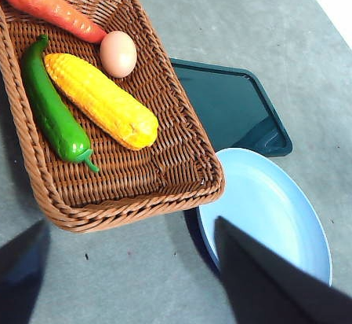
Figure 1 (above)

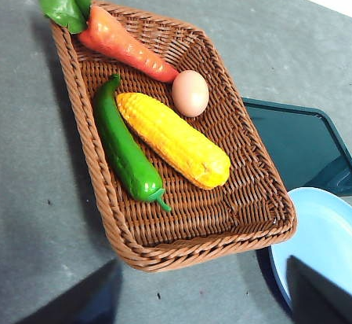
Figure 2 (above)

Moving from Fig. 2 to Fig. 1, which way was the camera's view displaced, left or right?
right
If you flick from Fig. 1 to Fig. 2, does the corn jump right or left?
right
